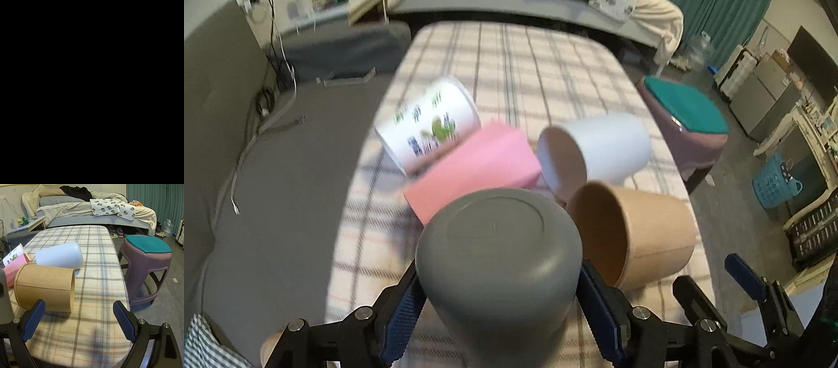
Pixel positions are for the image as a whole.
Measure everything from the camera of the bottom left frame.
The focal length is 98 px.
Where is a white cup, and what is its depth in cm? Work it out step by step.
Pixel: (59, 258)
Endpoints: (35, 261), (82, 254)
Span in pixels = √((82 − 35)² + (261 − 254)²) = 48 px
Actual span ≈ 10.2 cm
Depth = focal length × actual span / span in pixels = 98 × 10.2 / 48 = 20.8 cm
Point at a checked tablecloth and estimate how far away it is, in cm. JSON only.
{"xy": [92, 269], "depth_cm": 24.7}
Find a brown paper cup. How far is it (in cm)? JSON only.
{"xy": [45, 287], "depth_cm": 12.6}
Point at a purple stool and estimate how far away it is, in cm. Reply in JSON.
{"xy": [146, 269], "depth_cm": 39.4}
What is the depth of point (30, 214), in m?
1.233
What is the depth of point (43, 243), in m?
0.391
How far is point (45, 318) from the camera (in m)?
0.164
